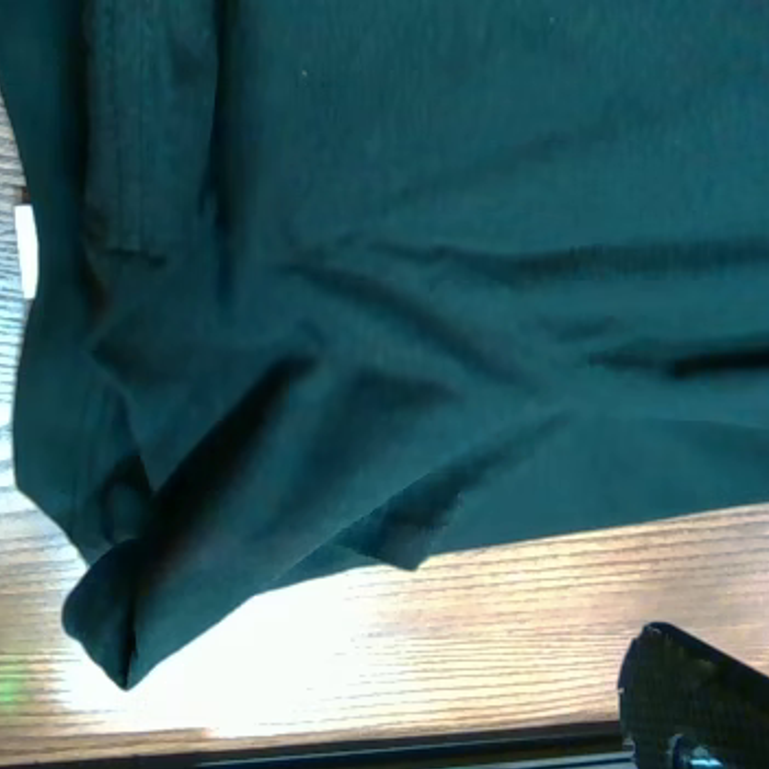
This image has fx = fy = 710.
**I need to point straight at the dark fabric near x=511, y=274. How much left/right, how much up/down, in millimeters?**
right by 68, up by 9

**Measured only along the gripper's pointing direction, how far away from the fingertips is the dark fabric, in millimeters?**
143

